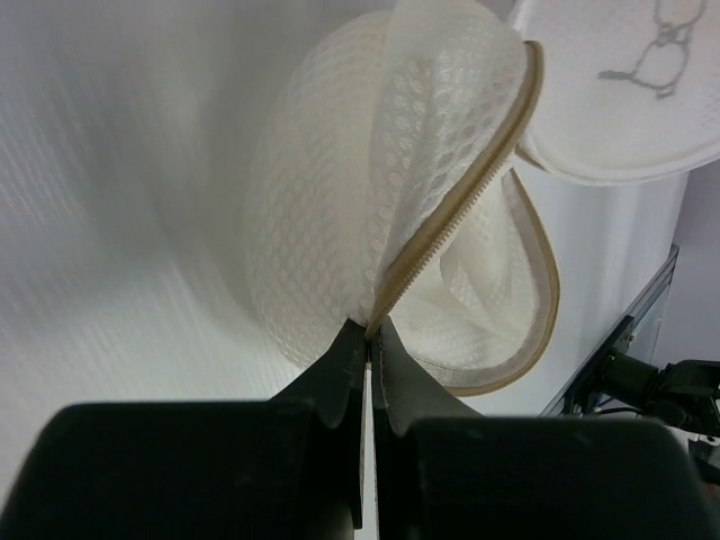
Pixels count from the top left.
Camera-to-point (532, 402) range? about 0.480m
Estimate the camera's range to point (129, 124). about 0.132m
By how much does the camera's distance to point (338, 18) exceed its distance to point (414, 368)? about 0.073m
